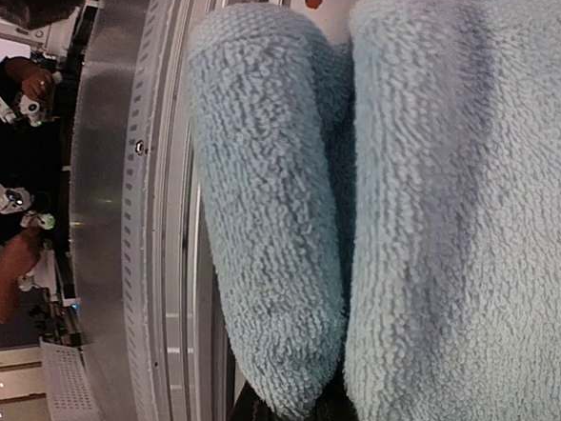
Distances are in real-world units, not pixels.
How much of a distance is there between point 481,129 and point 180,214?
5.86 inches

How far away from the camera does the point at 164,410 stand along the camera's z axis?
20.9 cm

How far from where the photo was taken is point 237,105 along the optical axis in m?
0.061

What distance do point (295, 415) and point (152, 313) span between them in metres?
0.163

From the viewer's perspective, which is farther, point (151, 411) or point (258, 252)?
point (151, 411)

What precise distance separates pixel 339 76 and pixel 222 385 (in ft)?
0.585

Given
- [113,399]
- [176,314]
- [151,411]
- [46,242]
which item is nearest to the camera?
[176,314]

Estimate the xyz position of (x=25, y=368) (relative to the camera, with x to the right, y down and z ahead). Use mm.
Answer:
(-3260, 1973, 2900)

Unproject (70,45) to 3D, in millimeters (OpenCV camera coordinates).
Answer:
(-506, -397, 600)

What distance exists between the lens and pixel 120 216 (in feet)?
0.802

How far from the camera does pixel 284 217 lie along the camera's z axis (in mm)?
64

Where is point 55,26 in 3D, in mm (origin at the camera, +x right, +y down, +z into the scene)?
(-577, -470, 601)

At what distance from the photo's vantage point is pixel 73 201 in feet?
1.592

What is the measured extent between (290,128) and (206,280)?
11.9 centimetres

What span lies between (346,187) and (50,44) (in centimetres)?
91.5

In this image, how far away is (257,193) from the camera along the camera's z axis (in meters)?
0.064

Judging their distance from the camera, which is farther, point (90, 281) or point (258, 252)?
point (90, 281)

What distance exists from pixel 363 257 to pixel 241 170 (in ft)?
0.095

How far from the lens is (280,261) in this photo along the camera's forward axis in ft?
0.217

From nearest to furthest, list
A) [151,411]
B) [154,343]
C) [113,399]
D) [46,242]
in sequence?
[154,343]
[151,411]
[113,399]
[46,242]

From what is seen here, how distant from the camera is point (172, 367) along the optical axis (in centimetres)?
18.9

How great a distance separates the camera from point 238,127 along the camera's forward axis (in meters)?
0.062
